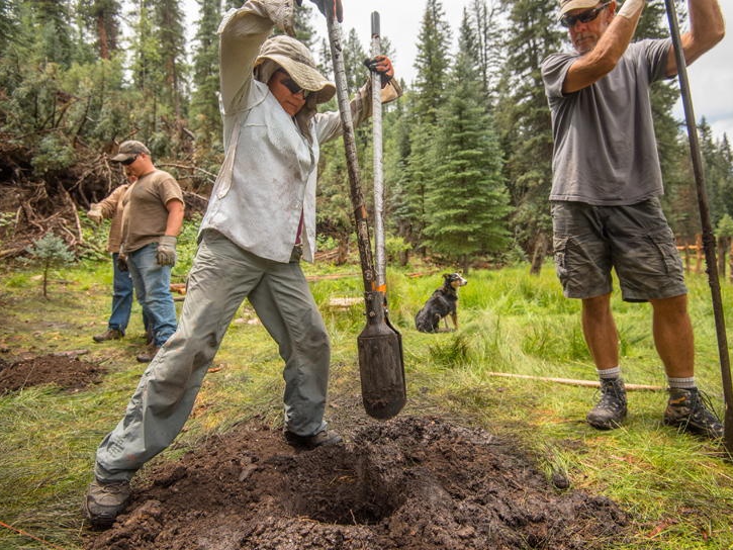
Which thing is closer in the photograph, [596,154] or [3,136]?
[596,154]

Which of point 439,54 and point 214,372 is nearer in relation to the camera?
point 214,372

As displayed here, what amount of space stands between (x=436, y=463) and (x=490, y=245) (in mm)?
14932

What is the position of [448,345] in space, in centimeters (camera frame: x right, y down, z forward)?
(75, 64, 365)

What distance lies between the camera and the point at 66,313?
6239 mm

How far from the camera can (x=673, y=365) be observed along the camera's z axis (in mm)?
2070

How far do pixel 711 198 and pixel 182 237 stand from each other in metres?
49.2

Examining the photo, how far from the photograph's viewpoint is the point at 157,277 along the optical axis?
3974 millimetres

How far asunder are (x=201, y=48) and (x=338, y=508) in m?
28.3

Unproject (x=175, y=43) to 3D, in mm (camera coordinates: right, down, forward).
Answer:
(-12372, -14995, 26397)

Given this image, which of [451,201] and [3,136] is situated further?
[451,201]

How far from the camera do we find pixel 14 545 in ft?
4.78

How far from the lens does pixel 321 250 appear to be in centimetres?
1821

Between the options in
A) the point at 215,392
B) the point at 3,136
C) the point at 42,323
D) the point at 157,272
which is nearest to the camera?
the point at 215,392

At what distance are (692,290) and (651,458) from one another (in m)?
7.04

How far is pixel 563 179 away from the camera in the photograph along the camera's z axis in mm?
2279

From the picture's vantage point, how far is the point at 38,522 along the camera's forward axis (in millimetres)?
1591

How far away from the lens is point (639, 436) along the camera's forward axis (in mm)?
1992

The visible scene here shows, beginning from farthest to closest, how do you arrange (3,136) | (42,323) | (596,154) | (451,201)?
(451,201) > (3,136) > (42,323) > (596,154)

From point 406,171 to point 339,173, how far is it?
3.92 metres

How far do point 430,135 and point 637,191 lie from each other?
19478 millimetres

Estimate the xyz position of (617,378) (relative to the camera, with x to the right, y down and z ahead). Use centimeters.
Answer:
(145, 60, 227)

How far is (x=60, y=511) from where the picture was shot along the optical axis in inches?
65.9
